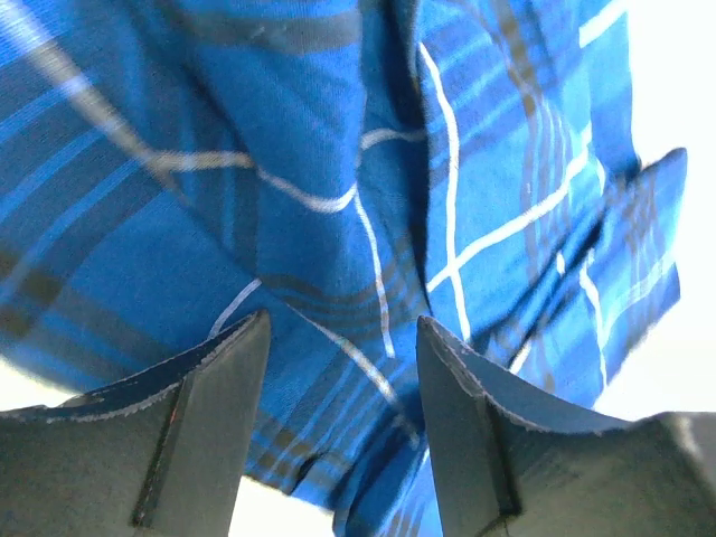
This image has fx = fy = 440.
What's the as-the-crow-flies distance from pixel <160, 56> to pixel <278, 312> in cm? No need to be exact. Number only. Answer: 8
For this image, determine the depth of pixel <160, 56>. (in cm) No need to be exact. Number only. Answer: 10
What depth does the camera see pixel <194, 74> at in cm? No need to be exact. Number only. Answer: 11
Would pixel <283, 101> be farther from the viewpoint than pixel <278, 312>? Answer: no
